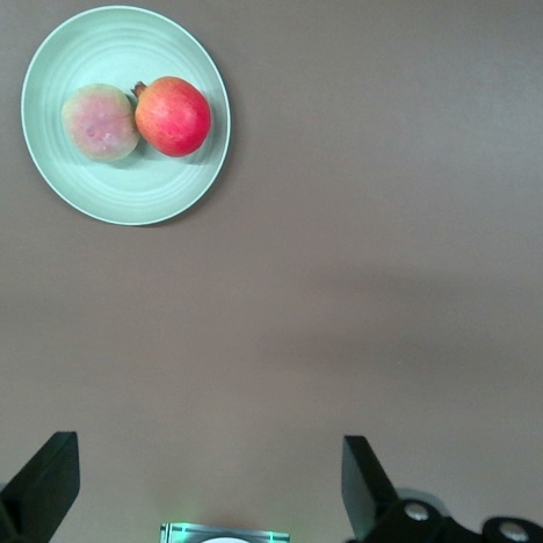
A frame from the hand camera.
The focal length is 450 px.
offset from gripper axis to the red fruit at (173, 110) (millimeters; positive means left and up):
[56, 193]
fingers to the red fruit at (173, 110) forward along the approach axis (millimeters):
300
